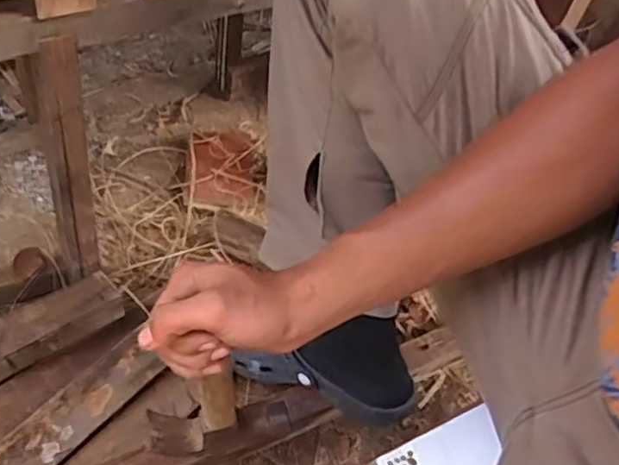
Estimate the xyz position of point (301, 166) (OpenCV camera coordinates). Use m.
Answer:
(-0.013, -0.060, 0.589)

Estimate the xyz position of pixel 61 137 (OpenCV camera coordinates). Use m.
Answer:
(-0.259, -0.100, 0.616)

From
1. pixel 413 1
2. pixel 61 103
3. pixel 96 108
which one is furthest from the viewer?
pixel 96 108

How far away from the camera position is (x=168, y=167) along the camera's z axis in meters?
1.07

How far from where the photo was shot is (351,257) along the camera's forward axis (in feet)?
1.38

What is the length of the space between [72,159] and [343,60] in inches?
12.47

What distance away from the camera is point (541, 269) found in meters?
0.48

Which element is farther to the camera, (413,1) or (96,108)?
(96,108)

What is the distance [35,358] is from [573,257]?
521 millimetres

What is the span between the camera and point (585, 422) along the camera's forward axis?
16.48 inches

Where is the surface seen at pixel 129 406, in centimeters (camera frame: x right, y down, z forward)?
(-20.2, 19.6, 66.5)

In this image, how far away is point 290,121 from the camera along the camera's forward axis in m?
0.59

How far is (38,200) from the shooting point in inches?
37.20

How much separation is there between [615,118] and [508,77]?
98mm

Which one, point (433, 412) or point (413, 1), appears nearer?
point (413, 1)

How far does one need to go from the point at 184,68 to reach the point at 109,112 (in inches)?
9.19

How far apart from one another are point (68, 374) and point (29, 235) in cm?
27.8

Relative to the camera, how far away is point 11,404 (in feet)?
2.07

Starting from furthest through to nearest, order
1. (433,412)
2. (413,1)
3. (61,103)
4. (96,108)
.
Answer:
(96,108), (433,412), (61,103), (413,1)

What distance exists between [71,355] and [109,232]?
30.5cm

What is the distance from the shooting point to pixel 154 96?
1.20 m

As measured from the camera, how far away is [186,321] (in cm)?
37.5
